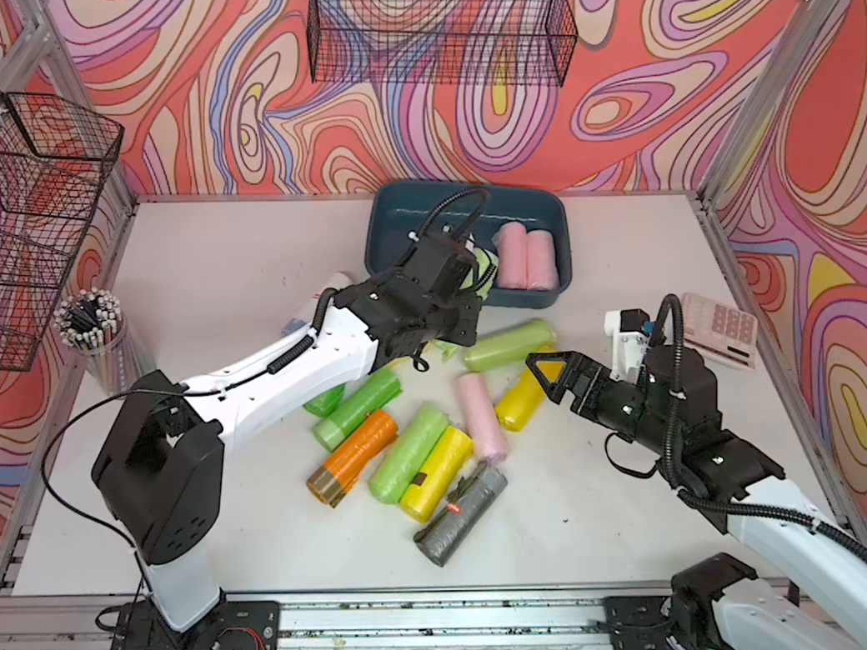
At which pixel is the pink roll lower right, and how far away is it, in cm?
(541, 269), 106.6 cm
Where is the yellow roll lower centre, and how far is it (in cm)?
(423, 501), 82.2 cm
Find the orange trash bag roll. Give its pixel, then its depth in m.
(377, 432), 0.877 m
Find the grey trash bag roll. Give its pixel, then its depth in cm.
(448, 532), 79.7 cm
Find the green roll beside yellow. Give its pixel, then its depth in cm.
(419, 437), 86.8 cm
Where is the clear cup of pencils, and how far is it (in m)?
(92, 320), 0.871 m
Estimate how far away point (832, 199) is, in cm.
92.1
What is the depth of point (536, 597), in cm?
77.7
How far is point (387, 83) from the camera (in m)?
1.077
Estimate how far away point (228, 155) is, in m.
1.185
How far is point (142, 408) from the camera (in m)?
0.466
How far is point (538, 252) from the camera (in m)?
1.092
